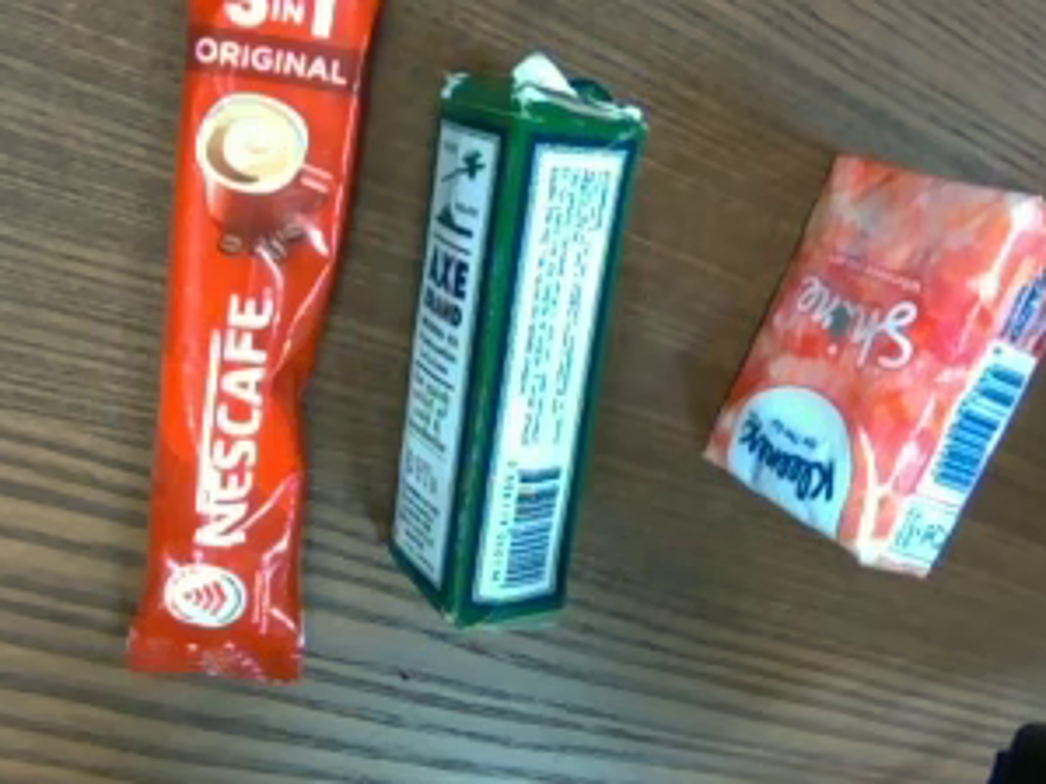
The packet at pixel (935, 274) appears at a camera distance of eight inches.
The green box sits seven inches from the camera.
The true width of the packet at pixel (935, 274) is two inches.
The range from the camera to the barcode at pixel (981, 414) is eight inches.
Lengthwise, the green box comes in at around four inches.
